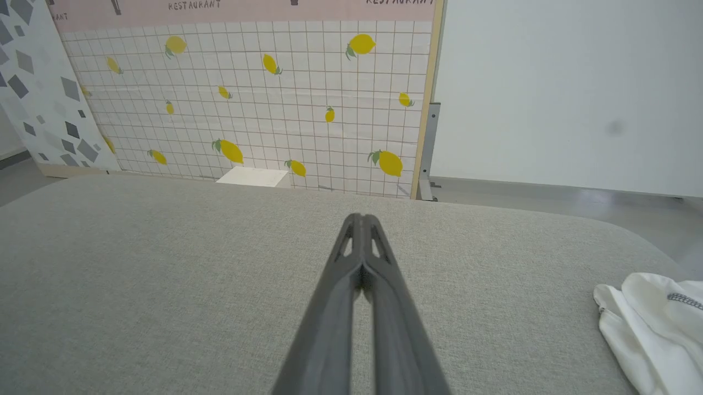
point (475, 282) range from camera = 10.8 in
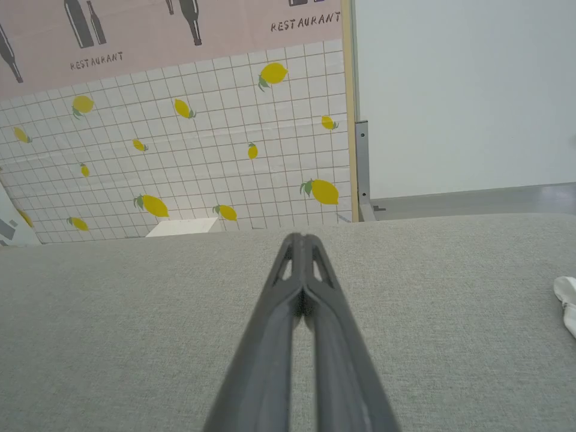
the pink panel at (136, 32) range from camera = 30.8 in
